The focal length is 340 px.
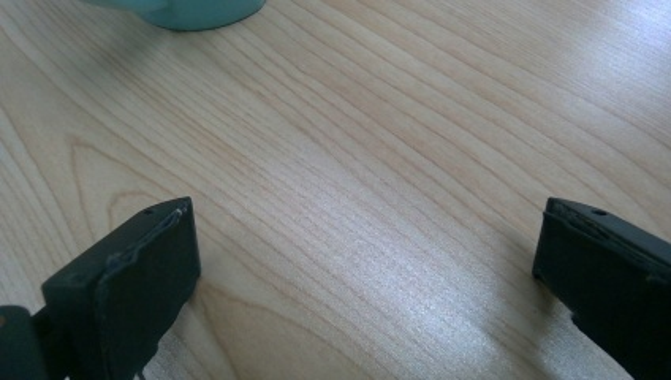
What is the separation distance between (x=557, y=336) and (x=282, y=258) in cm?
7.6

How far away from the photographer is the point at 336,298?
93mm

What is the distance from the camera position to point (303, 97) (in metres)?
0.12

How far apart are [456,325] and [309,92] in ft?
0.29

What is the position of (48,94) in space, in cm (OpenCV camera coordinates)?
(-10.6, -3.6, 12.7)

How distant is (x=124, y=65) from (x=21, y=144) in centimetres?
4.5

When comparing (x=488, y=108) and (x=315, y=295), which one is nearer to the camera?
(x=315, y=295)

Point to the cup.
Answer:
[187,13]

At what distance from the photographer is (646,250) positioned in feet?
0.20

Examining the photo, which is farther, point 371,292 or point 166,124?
point 166,124

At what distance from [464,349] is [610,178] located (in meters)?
0.07

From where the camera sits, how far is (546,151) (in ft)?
0.37

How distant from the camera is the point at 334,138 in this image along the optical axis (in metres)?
0.12

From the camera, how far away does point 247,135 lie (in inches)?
4.63

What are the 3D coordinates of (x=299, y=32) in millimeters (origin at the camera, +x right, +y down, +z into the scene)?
(-14, -65, 140)

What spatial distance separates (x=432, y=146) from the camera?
0.12m

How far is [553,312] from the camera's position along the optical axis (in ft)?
0.30

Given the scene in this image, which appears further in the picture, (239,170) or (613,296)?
(239,170)
